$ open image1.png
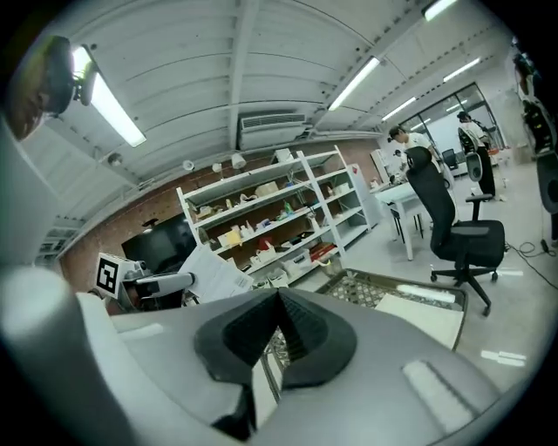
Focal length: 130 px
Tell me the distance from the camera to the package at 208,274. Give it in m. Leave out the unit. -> 0.2
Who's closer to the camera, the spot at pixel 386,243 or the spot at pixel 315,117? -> spot at pixel 386,243
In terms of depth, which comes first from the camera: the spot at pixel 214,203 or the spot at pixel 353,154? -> spot at pixel 214,203
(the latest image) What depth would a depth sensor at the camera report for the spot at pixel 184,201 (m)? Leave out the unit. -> 1.4
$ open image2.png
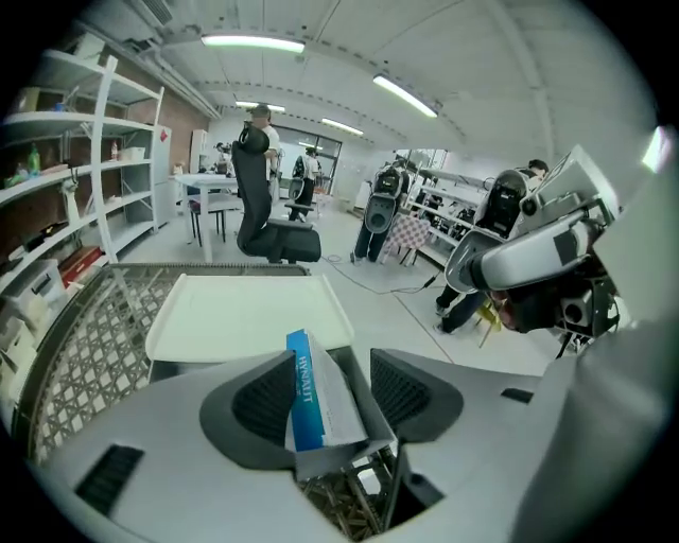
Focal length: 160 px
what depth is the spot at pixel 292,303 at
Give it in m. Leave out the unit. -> 0.2
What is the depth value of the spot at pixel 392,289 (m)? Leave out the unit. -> 1.8
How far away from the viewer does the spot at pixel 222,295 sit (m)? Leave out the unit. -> 0.2
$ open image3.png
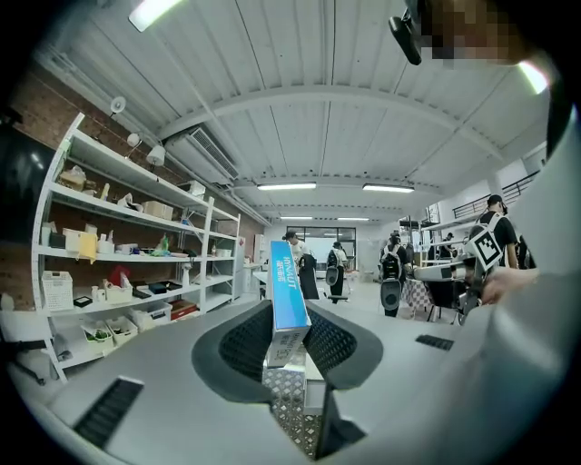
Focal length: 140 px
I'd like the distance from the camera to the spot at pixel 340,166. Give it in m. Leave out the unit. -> 2.4
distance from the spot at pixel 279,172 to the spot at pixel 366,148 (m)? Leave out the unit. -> 1.7
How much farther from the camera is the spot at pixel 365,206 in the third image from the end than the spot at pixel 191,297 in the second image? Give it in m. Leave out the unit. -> 2.3
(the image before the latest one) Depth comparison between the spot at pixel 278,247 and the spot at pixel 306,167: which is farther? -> spot at pixel 306,167
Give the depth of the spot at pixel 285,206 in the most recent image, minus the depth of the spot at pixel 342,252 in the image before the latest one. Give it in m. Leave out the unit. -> 2.4
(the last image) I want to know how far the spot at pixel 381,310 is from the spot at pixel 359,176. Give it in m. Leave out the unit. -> 2.8
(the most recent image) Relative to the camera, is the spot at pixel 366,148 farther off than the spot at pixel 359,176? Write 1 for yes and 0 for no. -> 0
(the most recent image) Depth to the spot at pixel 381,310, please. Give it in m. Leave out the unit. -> 2.2
